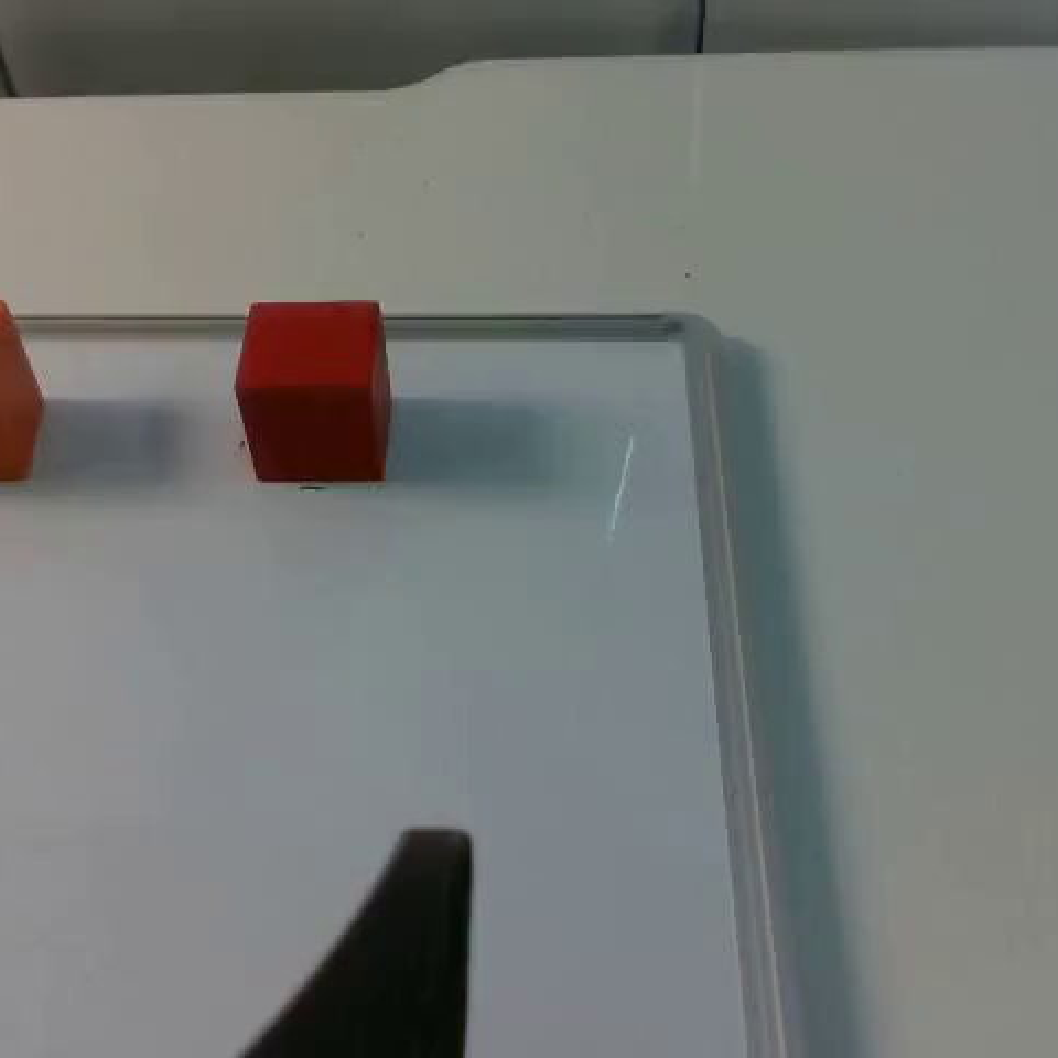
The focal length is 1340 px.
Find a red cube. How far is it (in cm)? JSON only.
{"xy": [311, 391], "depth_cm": 48.4}
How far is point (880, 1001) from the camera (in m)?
0.38
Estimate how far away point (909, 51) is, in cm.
73.5
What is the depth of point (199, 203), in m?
0.66
